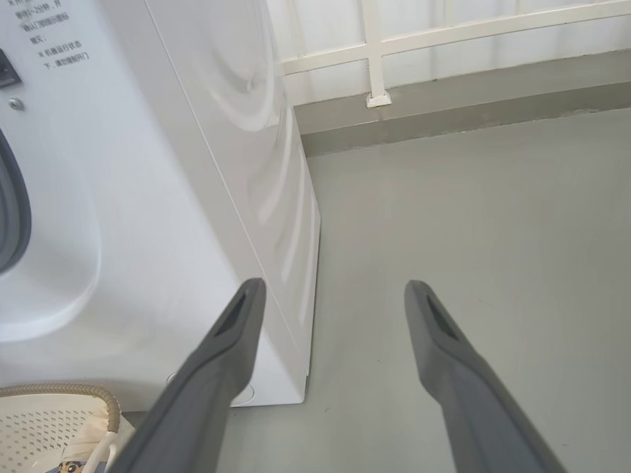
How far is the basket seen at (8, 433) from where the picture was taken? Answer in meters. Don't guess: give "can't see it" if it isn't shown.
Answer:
0.467 m
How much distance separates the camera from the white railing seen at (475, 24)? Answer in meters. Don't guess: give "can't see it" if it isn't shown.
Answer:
0.878 m
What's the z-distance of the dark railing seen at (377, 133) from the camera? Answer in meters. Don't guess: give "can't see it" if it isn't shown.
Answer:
can't see it
